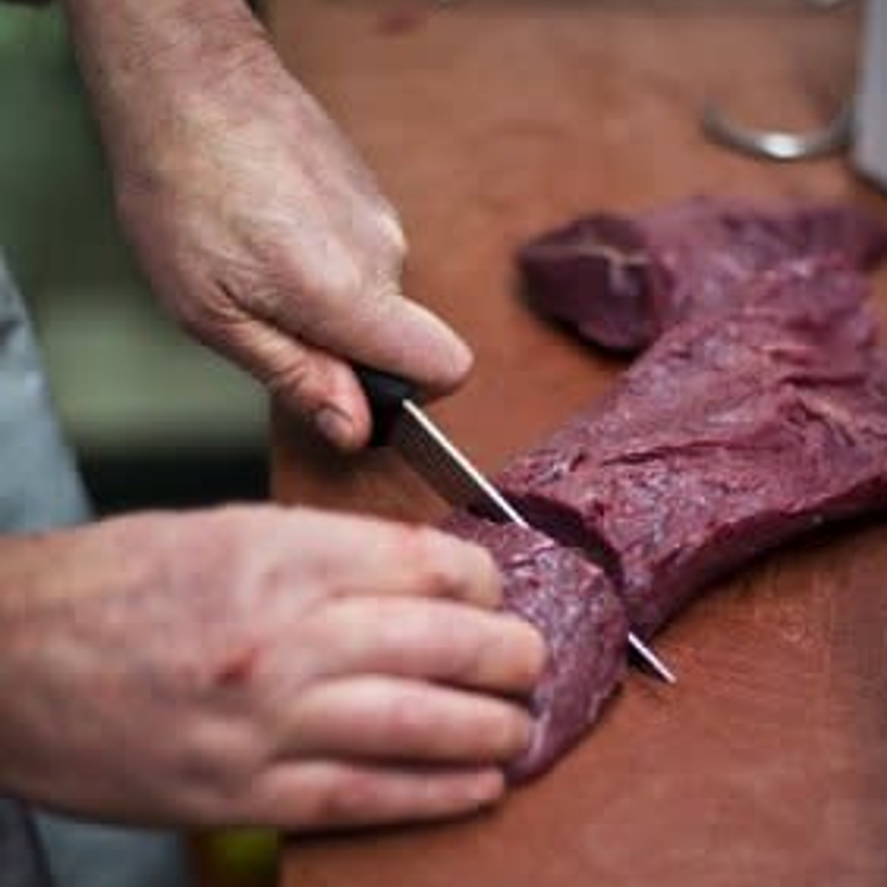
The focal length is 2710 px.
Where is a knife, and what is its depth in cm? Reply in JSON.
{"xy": [451, 467], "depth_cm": 87.9}
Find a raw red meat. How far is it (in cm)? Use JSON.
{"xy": [753, 441], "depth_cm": 88.5}
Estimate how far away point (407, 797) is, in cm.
77.8
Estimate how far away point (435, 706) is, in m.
0.768
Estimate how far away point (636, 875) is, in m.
0.789
